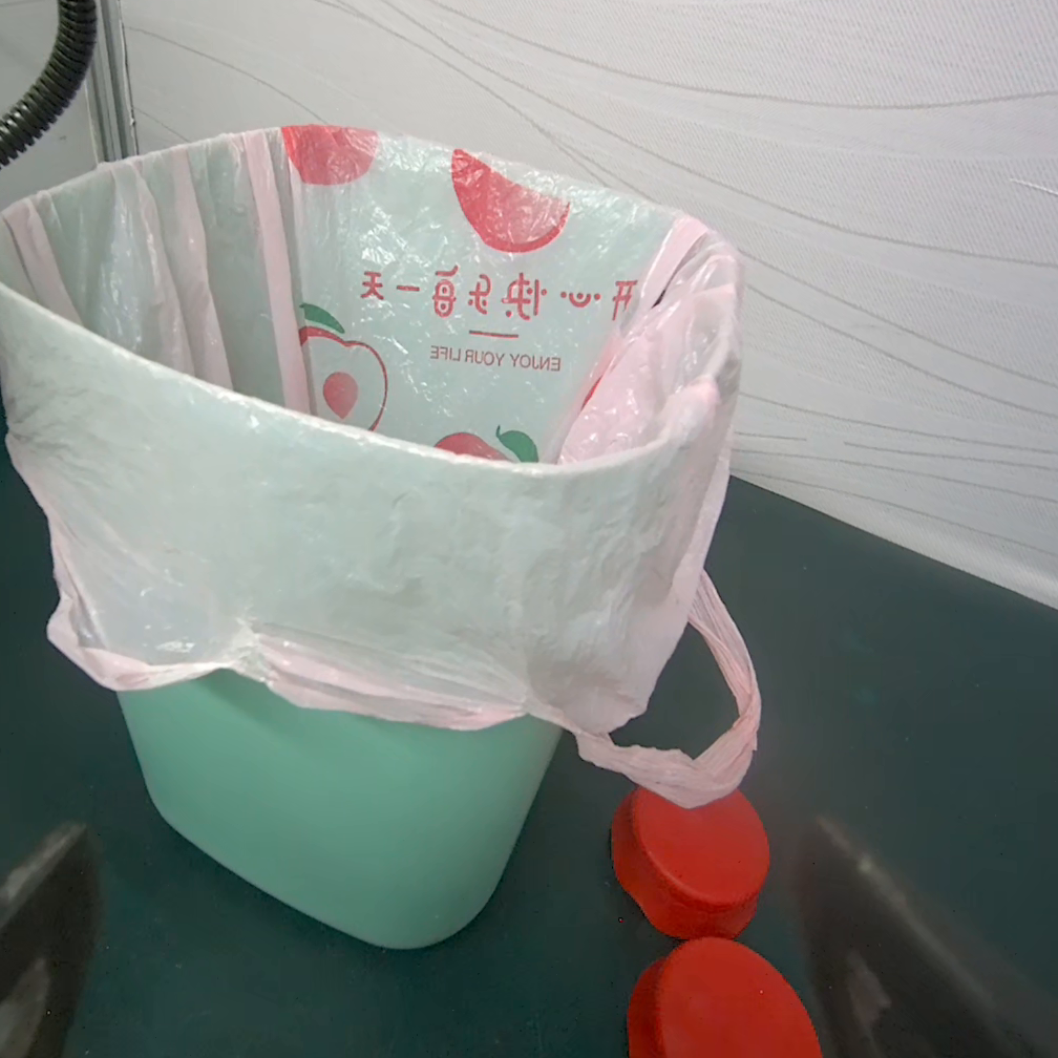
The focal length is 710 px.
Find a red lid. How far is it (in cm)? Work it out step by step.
Location: (689, 853)
Endpoints: (614, 863), (770, 866)
Span in the image = sqrt((770 - 614)^2 + (866 - 863)^2) = 156 px
Real span: about 7.1 cm
Depth = focal length * real span / span in the image = 710 * 7.1 / 156 = 32.3 cm
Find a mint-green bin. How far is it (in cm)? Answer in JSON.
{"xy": [366, 818], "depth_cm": 25.3}
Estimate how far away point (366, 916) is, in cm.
29.7
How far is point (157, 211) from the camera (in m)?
0.268
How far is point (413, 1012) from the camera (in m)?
0.297
